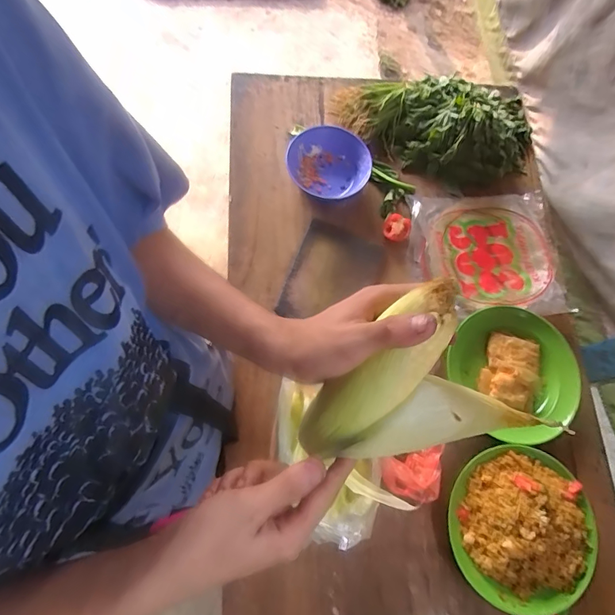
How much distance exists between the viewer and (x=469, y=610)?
1.962 feet

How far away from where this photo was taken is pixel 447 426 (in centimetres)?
30.1

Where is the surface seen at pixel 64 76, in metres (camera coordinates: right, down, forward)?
(-0.136, -0.129, 0.237)

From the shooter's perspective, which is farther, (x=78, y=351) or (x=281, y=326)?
(x=281, y=326)

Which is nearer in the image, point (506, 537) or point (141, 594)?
point (141, 594)

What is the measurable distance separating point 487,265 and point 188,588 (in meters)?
0.687

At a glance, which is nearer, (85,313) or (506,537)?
(85,313)

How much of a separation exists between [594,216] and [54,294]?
945 mm

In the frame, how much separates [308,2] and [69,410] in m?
2.483

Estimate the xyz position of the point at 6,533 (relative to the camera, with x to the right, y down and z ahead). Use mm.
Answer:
(-170, 128, 240)

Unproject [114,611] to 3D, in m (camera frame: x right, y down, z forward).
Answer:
(-0.115, 0.181, 0.253)

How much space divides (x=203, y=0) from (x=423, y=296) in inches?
100.71

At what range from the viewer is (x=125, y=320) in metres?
0.273

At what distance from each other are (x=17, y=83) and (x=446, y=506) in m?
0.680

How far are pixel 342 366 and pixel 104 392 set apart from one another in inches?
6.04

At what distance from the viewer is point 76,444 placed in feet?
0.909

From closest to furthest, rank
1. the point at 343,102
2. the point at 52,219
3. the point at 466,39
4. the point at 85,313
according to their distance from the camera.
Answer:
the point at 52,219 < the point at 85,313 < the point at 343,102 < the point at 466,39

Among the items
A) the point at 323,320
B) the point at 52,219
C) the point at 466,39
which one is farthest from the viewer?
the point at 466,39

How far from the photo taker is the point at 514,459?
25.07 inches

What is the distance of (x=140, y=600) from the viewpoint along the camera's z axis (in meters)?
0.255

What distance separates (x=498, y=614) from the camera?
2.013ft

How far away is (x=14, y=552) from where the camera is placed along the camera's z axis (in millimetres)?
245

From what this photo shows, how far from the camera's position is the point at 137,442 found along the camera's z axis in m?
0.297
